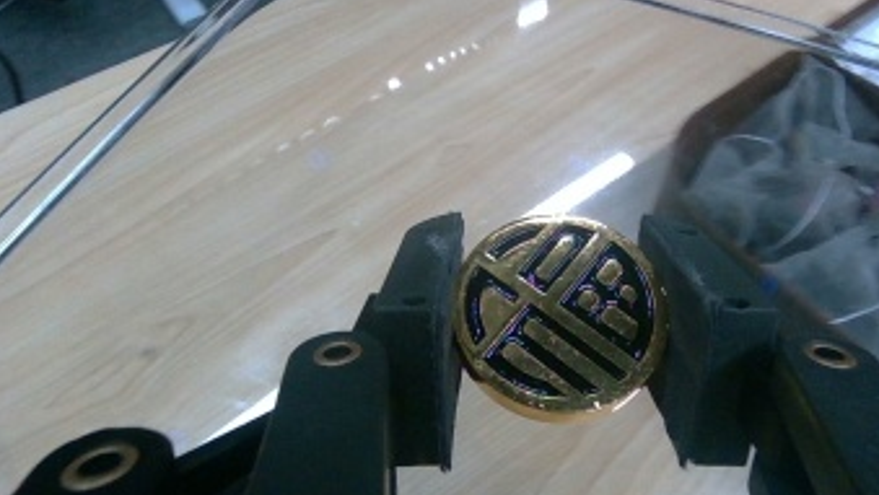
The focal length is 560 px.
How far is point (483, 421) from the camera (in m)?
0.221
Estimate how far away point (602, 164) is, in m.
0.292
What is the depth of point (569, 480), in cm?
20.8
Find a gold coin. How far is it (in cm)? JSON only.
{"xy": [561, 314], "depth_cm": 9.2}
